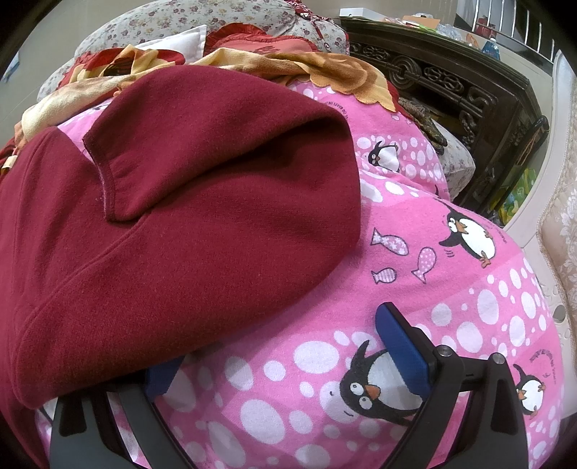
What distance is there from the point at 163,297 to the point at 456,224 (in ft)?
0.557

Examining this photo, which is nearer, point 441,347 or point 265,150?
point 441,347

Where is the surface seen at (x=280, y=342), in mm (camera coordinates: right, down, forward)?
(-4, 43, 91)

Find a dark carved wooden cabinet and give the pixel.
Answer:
(450, 83)

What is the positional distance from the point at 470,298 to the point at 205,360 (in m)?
0.153

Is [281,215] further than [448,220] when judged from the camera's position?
No

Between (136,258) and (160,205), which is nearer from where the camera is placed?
(136,258)

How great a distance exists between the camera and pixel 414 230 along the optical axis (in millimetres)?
121

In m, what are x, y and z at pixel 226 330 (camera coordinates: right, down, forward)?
(-0.024, 0.034, 0.080)

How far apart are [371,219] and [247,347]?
9.7 cm

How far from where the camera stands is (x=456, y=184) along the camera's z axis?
0.433 metres

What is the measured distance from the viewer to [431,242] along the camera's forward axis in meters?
0.117

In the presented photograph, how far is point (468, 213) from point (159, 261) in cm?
20.1

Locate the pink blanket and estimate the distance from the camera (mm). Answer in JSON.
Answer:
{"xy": [450, 281], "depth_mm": 108}

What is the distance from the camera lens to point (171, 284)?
7.6 cm

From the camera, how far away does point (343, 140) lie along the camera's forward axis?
110mm

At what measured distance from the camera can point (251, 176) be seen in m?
0.106

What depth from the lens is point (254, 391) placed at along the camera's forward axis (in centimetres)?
7.9

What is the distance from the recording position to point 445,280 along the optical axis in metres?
0.109
